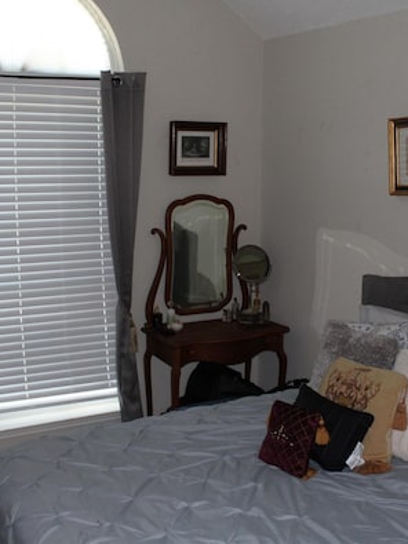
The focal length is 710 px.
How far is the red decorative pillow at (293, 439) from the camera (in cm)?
254.5
